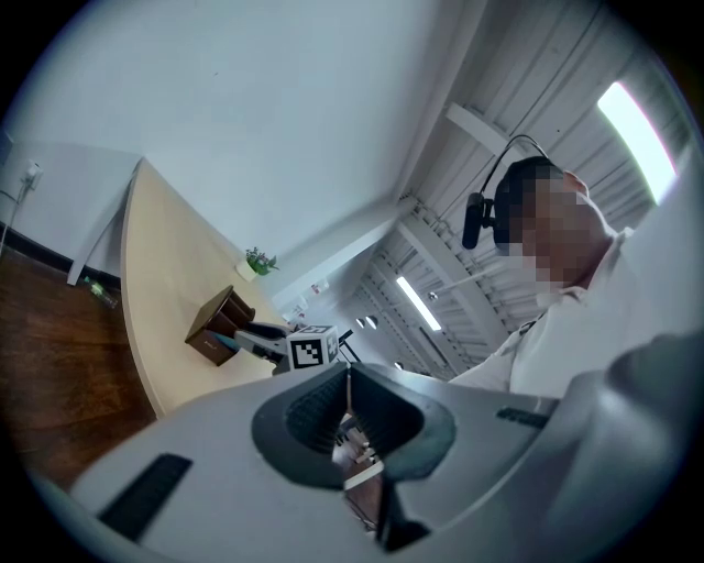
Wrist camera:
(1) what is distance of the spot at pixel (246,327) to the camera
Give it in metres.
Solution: Roughly 0.327 m from the viewpoint.
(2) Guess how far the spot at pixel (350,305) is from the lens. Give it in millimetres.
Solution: I'd say 4524 mm.
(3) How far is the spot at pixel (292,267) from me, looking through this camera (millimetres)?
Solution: Around 1686 mm.
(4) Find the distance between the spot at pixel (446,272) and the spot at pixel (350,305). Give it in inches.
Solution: About 115.0 in, straight-line.
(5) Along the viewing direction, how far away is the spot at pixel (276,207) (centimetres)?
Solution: About 106.2 cm.
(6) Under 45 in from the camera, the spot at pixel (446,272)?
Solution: nope
